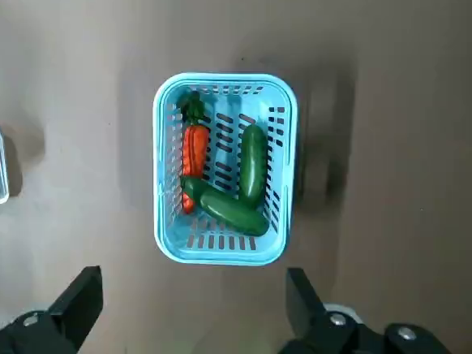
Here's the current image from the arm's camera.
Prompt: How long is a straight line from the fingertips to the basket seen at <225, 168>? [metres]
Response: About 0.443 m

